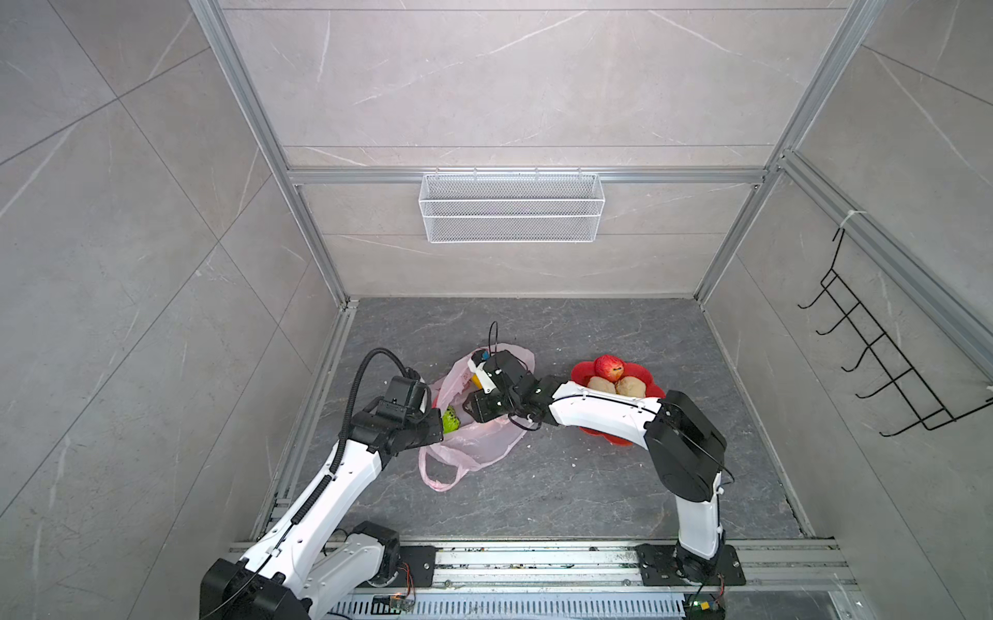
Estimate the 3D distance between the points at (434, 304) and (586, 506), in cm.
73.3
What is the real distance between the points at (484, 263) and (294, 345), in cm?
58.1
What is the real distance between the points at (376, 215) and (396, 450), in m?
0.708
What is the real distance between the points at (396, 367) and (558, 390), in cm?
30.3
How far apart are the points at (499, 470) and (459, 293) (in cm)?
61.2
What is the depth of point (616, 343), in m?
1.120
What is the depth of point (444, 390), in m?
0.840
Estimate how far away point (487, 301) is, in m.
1.224
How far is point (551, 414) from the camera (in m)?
0.642
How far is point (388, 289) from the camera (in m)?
1.245
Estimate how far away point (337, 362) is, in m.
1.077
